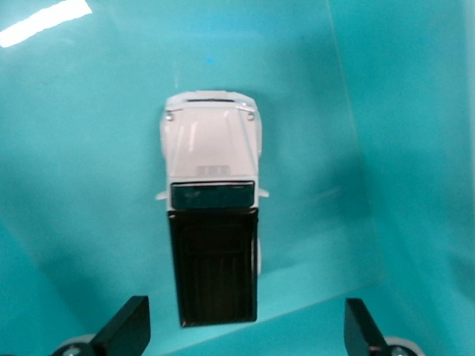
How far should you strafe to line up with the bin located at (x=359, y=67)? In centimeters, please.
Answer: Right by 5.6 cm
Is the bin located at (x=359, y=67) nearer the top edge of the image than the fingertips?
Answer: Yes
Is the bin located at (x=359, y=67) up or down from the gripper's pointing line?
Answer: Up
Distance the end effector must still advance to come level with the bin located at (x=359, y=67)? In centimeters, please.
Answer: 2.3 cm
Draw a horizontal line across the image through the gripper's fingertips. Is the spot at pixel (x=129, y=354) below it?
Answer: Yes
